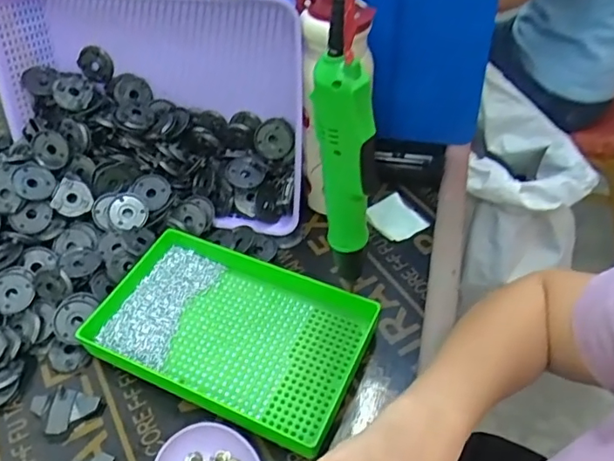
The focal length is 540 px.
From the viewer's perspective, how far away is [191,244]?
0.57 m

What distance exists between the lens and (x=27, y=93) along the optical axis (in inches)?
23.40

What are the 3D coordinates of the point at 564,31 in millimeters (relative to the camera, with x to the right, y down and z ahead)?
(460, -354, 965)

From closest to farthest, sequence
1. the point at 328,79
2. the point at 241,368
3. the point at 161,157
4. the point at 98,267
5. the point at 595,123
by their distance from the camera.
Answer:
the point at 328,79 < the point at 241,368 < the point at 98,267 < the point at 161,157 < the point at 595,123

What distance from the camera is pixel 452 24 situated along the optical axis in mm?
562

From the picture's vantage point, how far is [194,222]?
23.43 inches

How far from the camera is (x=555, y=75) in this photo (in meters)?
0.99

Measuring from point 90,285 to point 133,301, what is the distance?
46 millimetres

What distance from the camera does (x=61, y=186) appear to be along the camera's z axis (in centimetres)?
57.6

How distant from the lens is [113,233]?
576 millimetres

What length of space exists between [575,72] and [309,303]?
74.9 cm

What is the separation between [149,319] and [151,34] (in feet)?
1.05

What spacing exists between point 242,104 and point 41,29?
23.8cm

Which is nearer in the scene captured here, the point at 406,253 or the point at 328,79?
the point at 328,79

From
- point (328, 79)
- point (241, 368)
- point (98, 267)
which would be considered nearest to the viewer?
point (328, 79)

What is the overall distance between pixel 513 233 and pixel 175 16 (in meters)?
0.70

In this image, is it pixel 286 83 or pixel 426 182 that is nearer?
pixel 286 83

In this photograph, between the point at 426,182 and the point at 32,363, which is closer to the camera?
the point at 32,363

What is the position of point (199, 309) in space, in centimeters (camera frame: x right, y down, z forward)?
(-10.7, 7.8, 53.6)

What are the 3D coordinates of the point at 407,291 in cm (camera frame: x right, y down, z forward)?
(10.3, 6.2, 55.4)

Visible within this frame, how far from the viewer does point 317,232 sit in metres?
0.61

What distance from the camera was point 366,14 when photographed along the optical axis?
0.47 m

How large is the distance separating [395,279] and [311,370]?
0.14m
